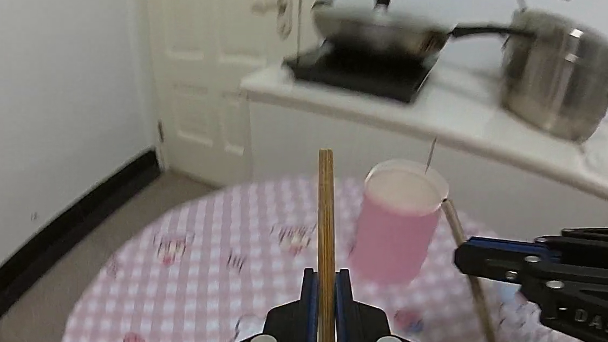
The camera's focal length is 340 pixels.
**Question:** Would turning the camera right swing it away from or toward the steel pot near 560,79?
**Answer:** toward

**Question:** If the steel pot near 560,79 slid sideways at a constant speed, which way, left or right, would get it out of the photo later?
**Answer:** left

